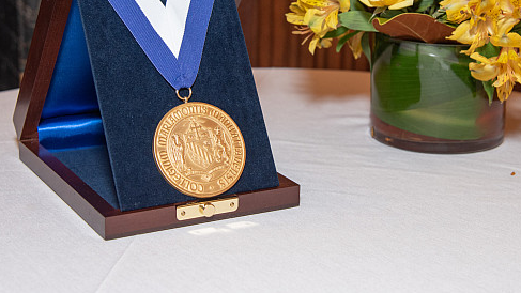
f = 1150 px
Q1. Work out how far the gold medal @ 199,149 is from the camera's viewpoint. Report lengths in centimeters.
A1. 87.4 cm

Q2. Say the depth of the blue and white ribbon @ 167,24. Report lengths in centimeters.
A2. 90.1 cm

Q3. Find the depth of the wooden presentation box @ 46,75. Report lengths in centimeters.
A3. 93.9 cm

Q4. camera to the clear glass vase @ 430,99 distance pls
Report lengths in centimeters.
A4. 102.3 cm

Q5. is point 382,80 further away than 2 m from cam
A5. no

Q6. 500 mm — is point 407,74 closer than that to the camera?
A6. no

